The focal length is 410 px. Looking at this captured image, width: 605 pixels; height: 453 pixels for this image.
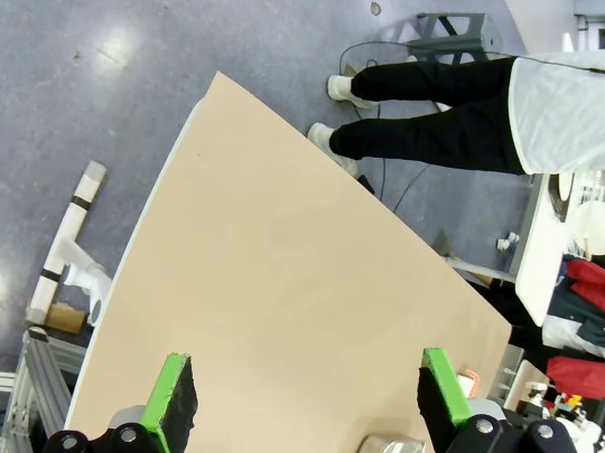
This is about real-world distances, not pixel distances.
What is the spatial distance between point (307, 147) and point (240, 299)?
19.8 cm

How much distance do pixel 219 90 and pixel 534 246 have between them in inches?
48.11

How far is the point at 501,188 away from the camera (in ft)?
9.427

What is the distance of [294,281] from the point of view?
1.651 feet

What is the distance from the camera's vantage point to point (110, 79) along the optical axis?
1.055 meters

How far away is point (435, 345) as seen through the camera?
79.0 centimetres

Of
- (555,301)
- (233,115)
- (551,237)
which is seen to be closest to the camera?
(233,115)

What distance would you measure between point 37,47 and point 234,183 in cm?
93.1

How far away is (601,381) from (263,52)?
2.061 metres

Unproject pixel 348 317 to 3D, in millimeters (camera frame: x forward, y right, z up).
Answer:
(585, 68, -133)

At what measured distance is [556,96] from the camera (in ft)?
2.815

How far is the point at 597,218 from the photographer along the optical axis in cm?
138.9

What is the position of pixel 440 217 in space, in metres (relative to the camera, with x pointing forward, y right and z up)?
(2.277, 0.803, 0.058)

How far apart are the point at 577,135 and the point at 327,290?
0.782m

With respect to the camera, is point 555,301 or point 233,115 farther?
point 555,301

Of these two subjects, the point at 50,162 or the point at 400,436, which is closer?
the point at 400,436

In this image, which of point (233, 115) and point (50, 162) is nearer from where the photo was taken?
point (233, 115)

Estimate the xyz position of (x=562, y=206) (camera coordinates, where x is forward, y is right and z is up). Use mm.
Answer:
(1406, 1045, 94)

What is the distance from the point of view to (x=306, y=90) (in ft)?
5.149

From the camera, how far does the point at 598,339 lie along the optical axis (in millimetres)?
1524

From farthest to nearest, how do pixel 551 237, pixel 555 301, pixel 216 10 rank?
pixel 555 301
pixel 551 237
pixel 216 10

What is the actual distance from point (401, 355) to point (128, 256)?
1.742ft

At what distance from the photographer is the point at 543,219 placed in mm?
1268
